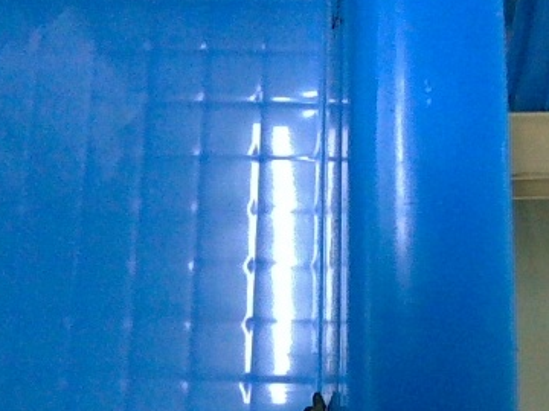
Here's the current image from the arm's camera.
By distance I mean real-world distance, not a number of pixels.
distance the spot at pixel (99, 350) to the spot at pixel (44, 343): 20 mm
shallower of the spot at pixel (44, 343) and the spot at pixel (449, 286): The spot at pixel (449, 286)
the spot at pixel (456, 320) / the spot at pixel (41, 146) distance: 211 mm
the spot at pixel (476, 370) camera range: 60 mm
range delta the spot at pixel (99, 350) minus the spot at pixel (505, 270): 151 mm
